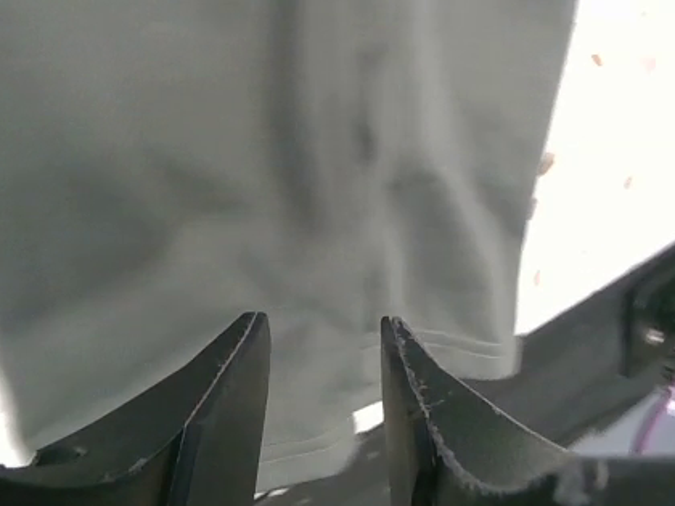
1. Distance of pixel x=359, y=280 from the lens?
~22.1 cm.
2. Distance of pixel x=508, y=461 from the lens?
~6.8 cm.
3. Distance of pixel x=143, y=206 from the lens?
~18.2 cm.
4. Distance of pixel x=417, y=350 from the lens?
~11.7 cm.
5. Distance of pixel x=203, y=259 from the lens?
~20.0 cm.
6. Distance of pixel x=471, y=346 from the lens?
~26.5 cm.
